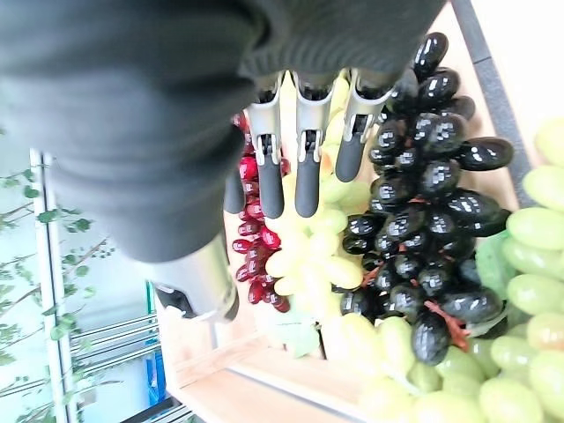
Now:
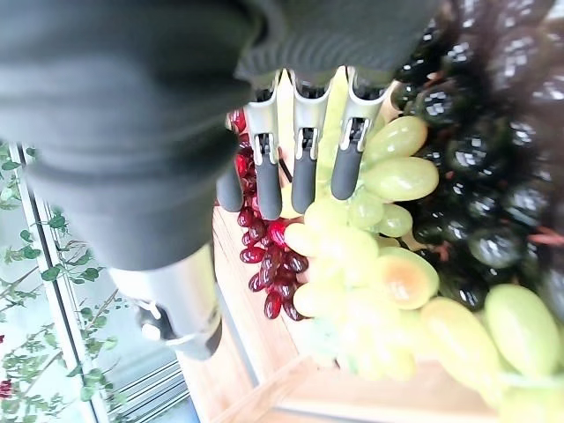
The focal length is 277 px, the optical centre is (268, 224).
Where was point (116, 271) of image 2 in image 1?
on the gripper
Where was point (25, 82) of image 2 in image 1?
on the gripper
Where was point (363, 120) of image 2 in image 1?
moved
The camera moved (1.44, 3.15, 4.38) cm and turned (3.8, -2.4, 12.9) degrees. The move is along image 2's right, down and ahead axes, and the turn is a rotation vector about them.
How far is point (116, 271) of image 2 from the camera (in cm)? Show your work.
In image 1: it moves with the camera, so can't triangulate
Depth by eye: about 6.4 cm
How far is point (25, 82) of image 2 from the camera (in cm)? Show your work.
In image 1: it moves with the camera, so can't triangulate
Depth by eye: about 3.9 cm
